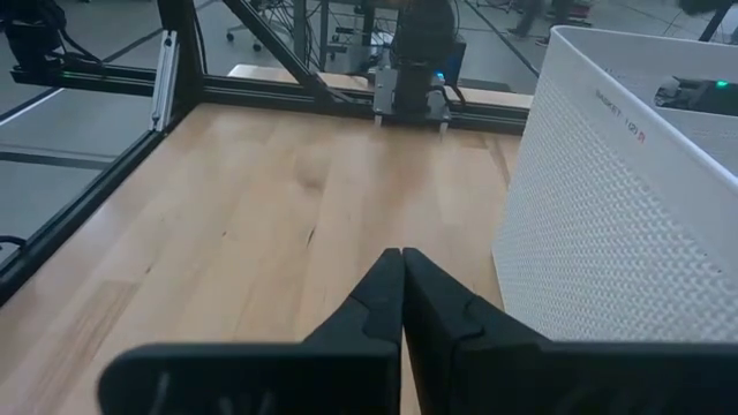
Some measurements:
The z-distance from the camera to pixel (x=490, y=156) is 56.2 cm.
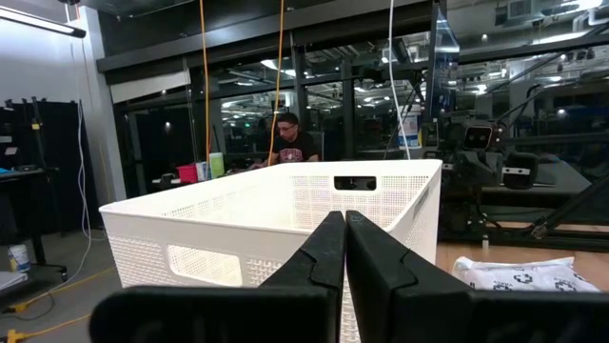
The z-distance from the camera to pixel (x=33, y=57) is 334.4 cm.
